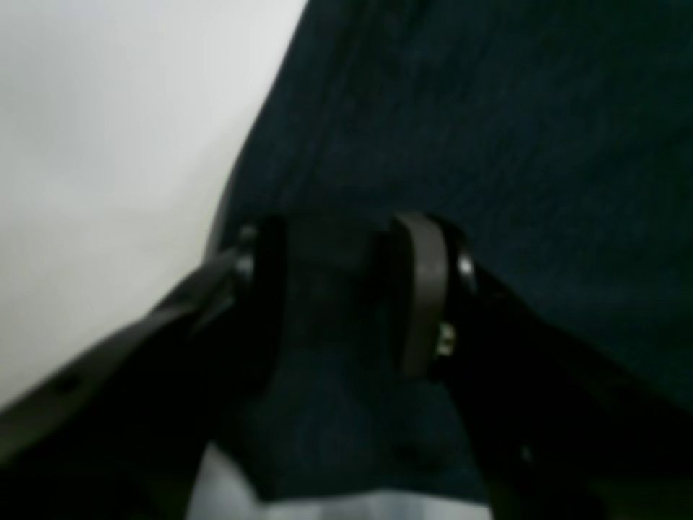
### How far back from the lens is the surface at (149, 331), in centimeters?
The surface at (149, 331) sits about 7.2 cm away.

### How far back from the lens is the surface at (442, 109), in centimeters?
The surface at (442, 109) sits about 12.2 cm away.

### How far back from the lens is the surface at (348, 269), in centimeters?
The surface at (348, 269) sits about 11.0 cm away.

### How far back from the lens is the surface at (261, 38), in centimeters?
The surface at (261, 38) sits about 11.3 cm away.

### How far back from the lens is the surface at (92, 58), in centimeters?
The surface at (92, 58) sits about 10.9 cm away.

